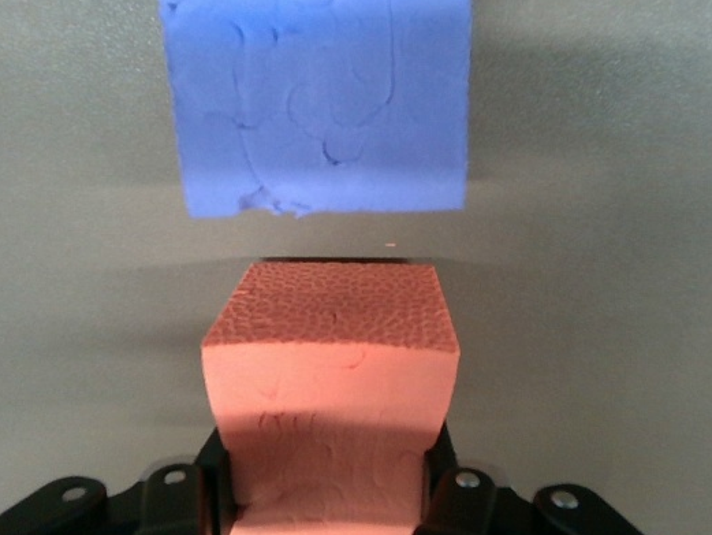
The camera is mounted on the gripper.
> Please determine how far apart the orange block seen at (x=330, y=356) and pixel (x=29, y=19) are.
13.1 centimetres
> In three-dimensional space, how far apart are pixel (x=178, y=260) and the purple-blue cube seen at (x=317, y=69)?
10.0 centimetres
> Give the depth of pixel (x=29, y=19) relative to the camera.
15.2 centimetres
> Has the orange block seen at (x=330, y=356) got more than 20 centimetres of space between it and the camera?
No
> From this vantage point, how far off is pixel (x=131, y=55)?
15.6 centimetres
